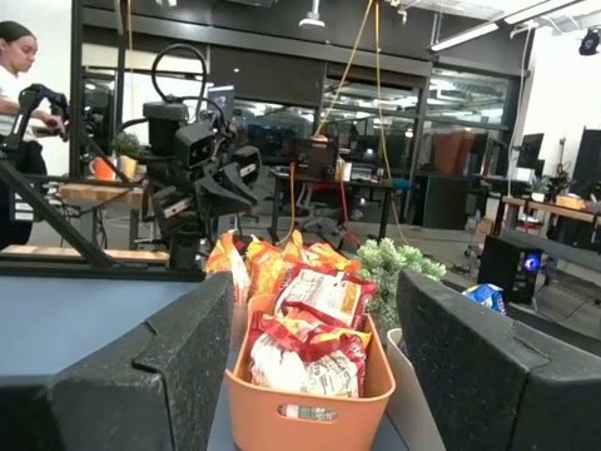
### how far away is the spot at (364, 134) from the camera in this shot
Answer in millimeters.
4212 mm

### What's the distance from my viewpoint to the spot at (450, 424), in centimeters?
8.2 cm

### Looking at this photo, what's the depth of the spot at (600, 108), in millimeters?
3700 mm

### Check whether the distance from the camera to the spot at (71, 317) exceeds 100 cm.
no

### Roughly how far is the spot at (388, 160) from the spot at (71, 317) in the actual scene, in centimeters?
411.7 cm

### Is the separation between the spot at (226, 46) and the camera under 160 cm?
no

